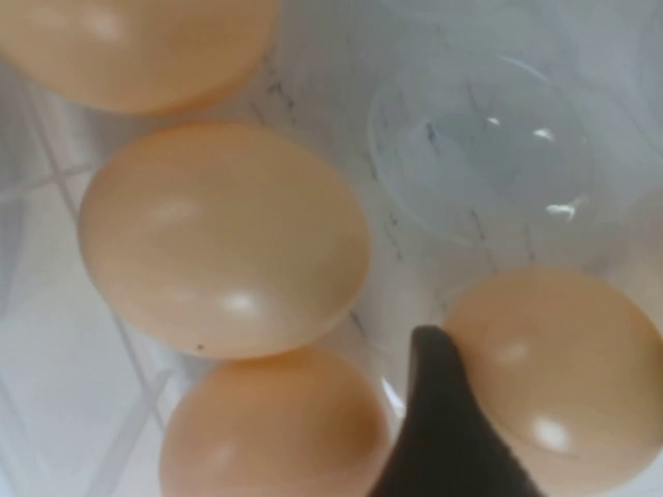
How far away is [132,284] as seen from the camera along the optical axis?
11.5 centimetres

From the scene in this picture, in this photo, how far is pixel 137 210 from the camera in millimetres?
114

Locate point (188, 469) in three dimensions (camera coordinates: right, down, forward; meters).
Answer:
(-0.027, 0.043, 0.125)

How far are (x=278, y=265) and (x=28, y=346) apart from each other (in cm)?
8.0

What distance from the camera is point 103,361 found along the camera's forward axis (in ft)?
0.520

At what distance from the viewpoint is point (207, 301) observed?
4.49 inches

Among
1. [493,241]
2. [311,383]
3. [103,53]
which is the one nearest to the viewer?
[103,53]

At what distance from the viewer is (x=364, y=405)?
0.426 feet

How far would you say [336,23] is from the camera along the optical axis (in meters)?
0.140

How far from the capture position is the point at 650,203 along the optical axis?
5.94 inches

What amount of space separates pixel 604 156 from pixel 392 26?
58mm

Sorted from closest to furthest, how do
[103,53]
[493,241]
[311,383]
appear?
[103,53] < [311,383] < [493,241]

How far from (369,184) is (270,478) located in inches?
2.74

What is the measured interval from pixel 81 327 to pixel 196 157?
0.065m

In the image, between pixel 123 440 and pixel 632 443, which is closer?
pixel 632 443

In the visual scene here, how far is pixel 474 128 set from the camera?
0.146 m

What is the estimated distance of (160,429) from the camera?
0.163 meters

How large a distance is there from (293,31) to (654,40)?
0.264ft

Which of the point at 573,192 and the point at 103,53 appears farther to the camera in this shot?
the point at 573,192

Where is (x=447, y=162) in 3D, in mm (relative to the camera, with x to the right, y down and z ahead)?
(29, -22, 148)

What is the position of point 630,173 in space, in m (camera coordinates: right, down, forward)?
(0.072, -0.019, 0.149)

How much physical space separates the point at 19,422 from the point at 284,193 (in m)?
0.100

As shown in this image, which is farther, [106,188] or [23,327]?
[23,327]
